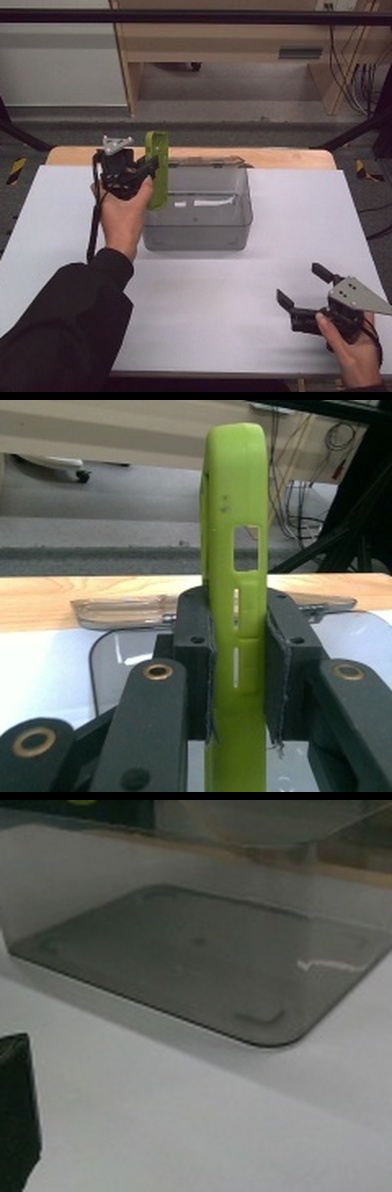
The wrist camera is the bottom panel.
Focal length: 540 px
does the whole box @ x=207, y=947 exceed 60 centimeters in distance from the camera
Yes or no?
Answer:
No.
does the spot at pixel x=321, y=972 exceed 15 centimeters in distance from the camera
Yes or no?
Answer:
Yes.
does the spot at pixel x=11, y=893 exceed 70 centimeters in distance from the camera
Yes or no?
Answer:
No.
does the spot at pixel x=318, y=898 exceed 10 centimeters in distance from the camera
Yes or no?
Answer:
Yes.
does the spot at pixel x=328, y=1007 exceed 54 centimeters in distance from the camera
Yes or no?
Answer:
No.
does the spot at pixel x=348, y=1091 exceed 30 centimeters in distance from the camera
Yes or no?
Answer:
No.
